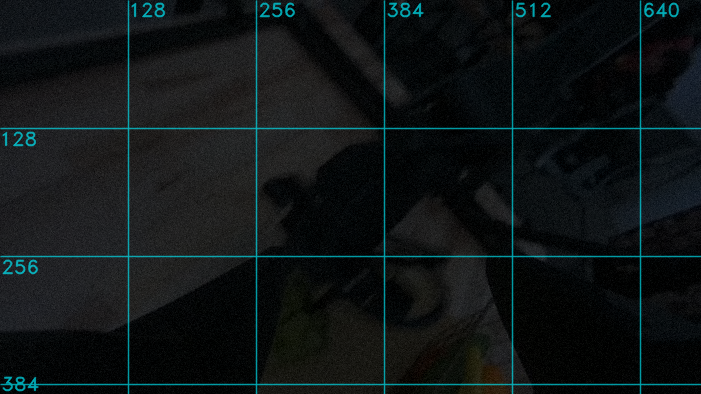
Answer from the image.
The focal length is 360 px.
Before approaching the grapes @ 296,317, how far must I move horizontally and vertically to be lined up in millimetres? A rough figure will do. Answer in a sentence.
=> For the TCP to aim directly at the grapes @ 296,317, the required in-plane correction is 68 mm to the left and 173 mm down.
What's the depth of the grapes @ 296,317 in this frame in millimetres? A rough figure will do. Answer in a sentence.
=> The grapes @ 296,317 are at a depth of 350 mm.
